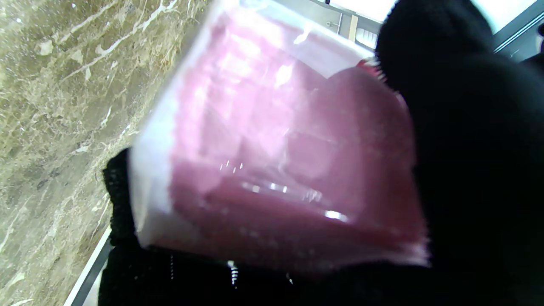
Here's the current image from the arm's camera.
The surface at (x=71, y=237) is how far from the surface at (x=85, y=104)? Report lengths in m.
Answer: about 0.213 metres
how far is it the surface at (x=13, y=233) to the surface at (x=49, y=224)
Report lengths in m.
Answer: about 0.049 metres
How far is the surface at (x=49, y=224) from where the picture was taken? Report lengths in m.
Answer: about 0.285 metres
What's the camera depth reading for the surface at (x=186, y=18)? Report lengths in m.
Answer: about 0.421 metres
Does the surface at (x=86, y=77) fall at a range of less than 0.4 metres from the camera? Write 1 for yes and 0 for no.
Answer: 1
